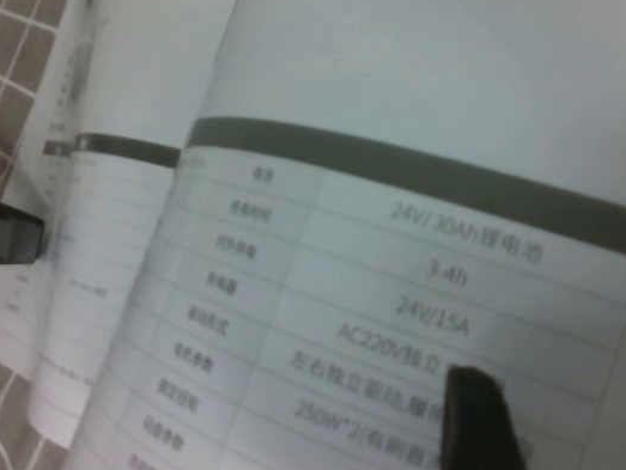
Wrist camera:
Looking at point x=79, y=156 and point x=553, y=16, the camera sits closer to point x=553, y=16.
From where the picture was taken, point x=104, y=292 is about 289 millimetres away.
Point x=455, y=53 appears at a camera distance of 197 millimetres.
Between point x=28, y=48 and point x=624, y=89, the one more in the foreground is point x=624, y=89.
Relative to the camera, point x=14, y=359 sits at a depth of 359 millimetres.
